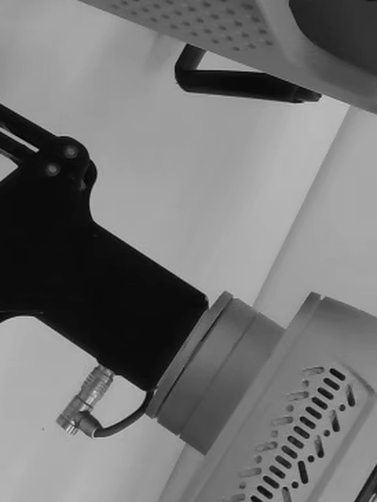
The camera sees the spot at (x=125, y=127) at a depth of 52.8 centimeters.
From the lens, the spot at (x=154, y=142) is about 57.0 centimeters away.
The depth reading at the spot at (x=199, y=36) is 34.4 centimeters.
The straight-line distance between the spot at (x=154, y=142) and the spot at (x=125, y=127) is 4.5 centimeters.
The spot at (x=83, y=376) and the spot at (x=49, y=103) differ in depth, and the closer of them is the spot at (x=49, y=103).
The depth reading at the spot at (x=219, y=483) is 25.7 centimeters.
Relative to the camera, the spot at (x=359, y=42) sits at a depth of 37.6 centimeters.
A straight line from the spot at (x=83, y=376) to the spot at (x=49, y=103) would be 24.4 centimeters long.
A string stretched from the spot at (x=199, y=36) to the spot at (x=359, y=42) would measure 8.0 centimeters.
